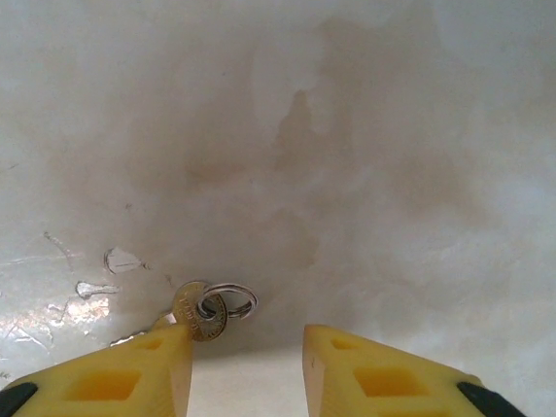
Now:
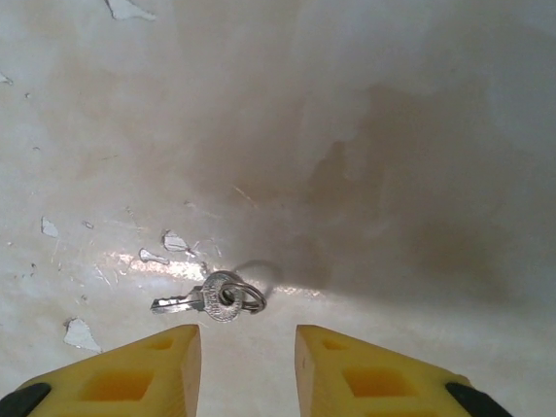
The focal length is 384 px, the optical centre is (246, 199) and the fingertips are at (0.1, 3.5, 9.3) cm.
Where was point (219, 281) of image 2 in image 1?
[192, 292]
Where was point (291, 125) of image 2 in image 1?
[242, 82]
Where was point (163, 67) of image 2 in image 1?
[61, 32]
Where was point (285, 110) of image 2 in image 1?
[232, 64]
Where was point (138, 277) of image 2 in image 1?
[81, 321]
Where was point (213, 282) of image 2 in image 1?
[186, 295]
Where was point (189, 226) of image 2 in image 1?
[138, 236]
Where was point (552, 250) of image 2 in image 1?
[516, 160]
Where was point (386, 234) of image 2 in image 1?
[367, 183]
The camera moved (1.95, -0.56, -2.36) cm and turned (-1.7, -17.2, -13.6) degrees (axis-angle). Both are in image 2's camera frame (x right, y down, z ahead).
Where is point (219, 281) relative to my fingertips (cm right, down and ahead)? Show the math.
Same point in image 1: (192, 292)
Lens distortion: small
With the camera's turn undone = (192, 292) rotated by (1.7, 17.2, 13.6) degrees = (288, 278)
Parallax in x = 288 - 219 = 69 px
Pixels from centre = 288 - 246 = 42 px
Depth = (focal length * move right - pixels from centre * move ahead) / parallax = (384 * 1.95 - 42 * (-2.36)) / 69 = (748.8 - (-99.12)) / 69 = 847.92 / 69 = 12.3 cm
Right of the camera = (x - centre x) * depth / focal length = (219 - 246) * 12.3 / 384 = -0.9 cm
Down from the camera = (y - centre y) * depth / focal length = (281 - 199) * 12.3 / 384 = 2.6 cm
Offset = (right, down, depth) - fingertips = (-0.9, 2.6, 12.3) - (0.1, 3.5, 9.3) = (-1.0, -0.9, 3.0) cm
Between the fingers? no
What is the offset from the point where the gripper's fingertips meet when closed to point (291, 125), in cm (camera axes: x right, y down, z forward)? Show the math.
Same point in image 1: (242, 82)
Lens distortion: small
With the camera's turn undone = (242, 82) rotated by (1.7, 17.2, 13.6) degrees = (392, 79)
Parallax in x = 392 - 291 = 101 px
Pixels from centre = 392 - 246 = 146 px
Depth = (focal length * move right - pixels from centre * move ahead) / parallax = (384 * 1.95 - 146 * (-2.36)) / 101 = (748.8 - (-344.56)) / 101 = 1093.36 / 101 = 10.8 cm
Right of the camera = (x - centre x) * depth / focal length = (291 - 246) * 10.8 / 384 = 1.3 cm
Down from the camera = (y - centre y) * depth / focal length = (125 - 199) * 10.8 / 384 = -2.1 cm
Offset = (right, down, depth) - fingertips = (1.3, -2.1, 10.8) - (0.1, 3.5, 9.3) = (1.2, -5.6, 1.5) cm
Between the fingers? no
